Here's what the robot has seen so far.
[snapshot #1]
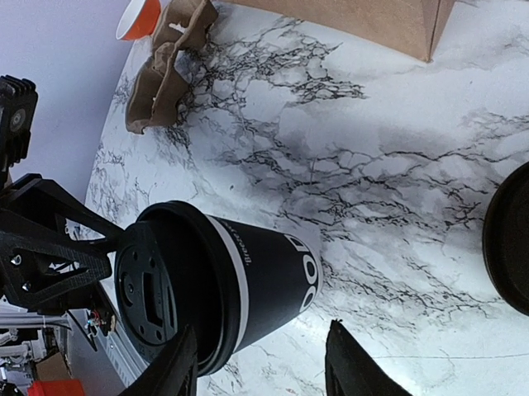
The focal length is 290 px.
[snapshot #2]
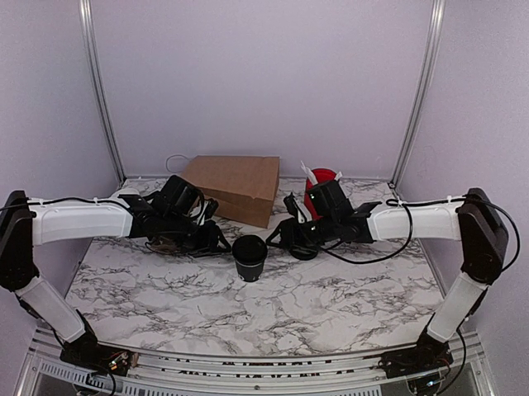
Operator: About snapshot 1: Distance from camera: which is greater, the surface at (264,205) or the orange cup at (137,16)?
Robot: orange cup at (137,16)
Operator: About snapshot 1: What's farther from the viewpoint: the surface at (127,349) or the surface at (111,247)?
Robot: surface at (127,349)
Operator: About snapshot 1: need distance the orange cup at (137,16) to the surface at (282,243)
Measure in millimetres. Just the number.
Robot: 471
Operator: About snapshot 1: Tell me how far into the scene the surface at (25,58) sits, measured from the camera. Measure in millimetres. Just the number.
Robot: 412
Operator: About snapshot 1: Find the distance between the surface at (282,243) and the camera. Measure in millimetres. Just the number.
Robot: 155
